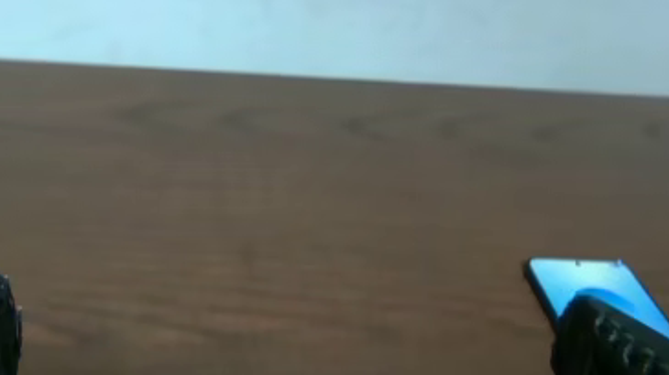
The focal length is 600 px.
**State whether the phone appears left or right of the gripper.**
Right.

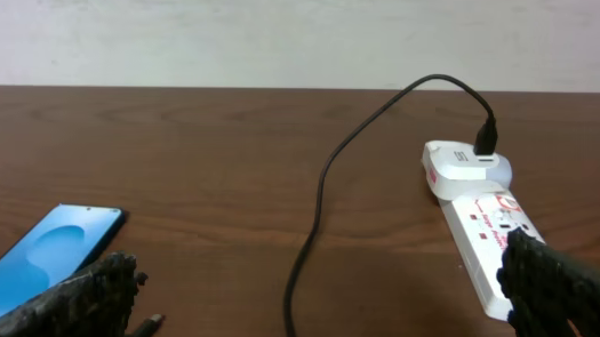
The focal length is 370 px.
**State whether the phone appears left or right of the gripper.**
Left.

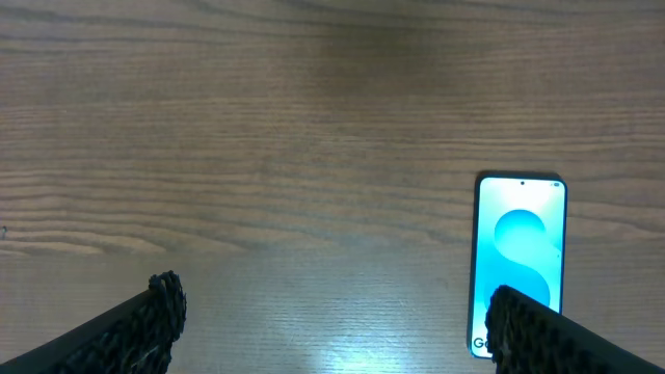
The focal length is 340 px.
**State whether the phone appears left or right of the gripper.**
Right.

